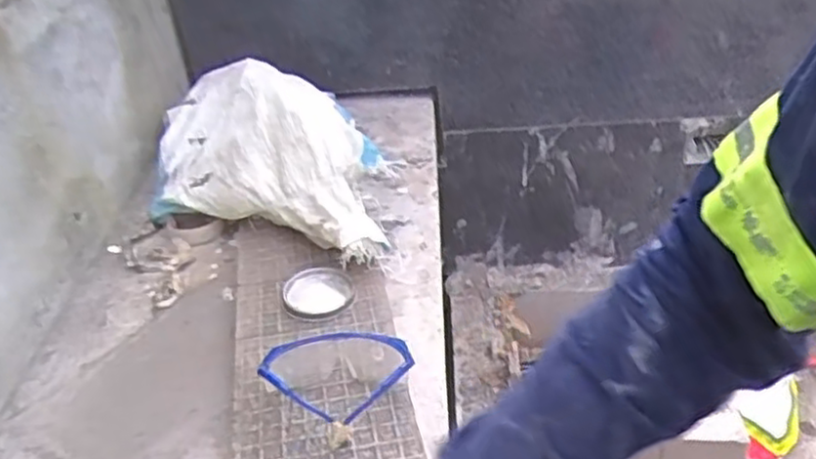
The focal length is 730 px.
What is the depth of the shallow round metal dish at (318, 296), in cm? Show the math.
Edges: (281, 294), (355, 294)
True size: about 9.0 cm
Size in the image = 355 - 281 = 74 px
Distance from the camera = focal length * true size / size in the image = 730 * 9.0 / 74 = 88.8 cm
